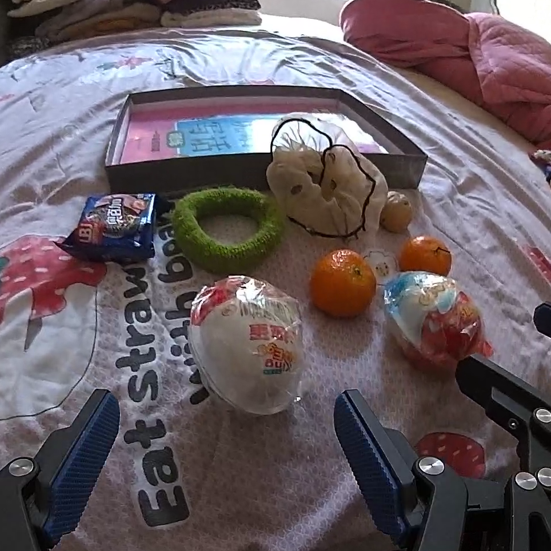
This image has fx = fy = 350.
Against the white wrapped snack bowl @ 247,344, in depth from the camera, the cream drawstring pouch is farther.
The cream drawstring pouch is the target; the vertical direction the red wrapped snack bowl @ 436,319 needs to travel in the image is up.
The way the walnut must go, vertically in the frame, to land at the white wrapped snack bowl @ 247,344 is down.
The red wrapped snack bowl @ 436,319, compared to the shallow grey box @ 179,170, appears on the right side in the image.
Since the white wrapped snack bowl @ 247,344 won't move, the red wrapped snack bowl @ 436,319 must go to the left in the image to meet it.
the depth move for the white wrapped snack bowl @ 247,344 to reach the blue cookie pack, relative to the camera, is farther
